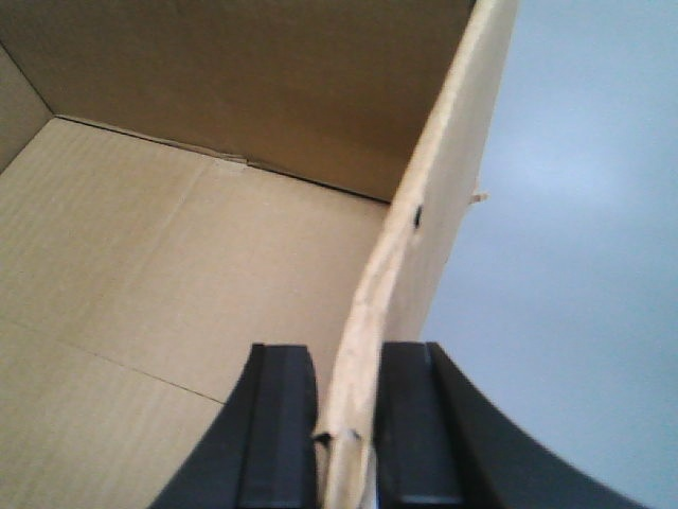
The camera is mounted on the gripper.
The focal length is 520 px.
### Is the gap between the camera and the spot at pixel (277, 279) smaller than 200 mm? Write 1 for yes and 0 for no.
0

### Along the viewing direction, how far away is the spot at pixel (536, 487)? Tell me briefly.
About 63 mm from the camera.

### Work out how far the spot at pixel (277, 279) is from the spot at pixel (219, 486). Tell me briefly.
About 256 mm apart.

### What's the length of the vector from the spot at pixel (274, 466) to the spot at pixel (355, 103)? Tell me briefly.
About 229 mm.

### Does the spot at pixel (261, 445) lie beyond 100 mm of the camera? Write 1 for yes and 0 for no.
0

